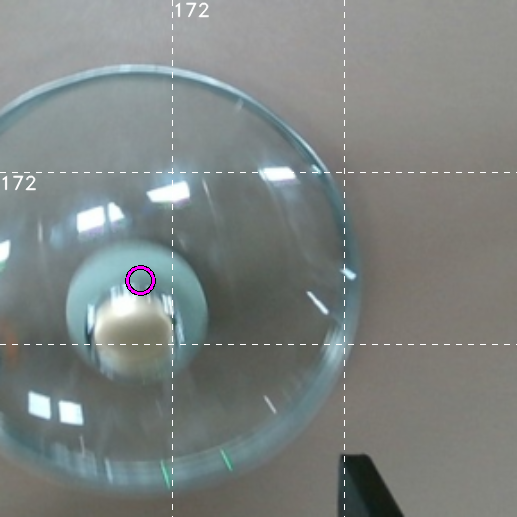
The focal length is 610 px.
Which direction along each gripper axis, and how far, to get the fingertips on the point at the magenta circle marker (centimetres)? I'd say 2.1 cm left, 2.7 cm up and 15.6 cm forward.
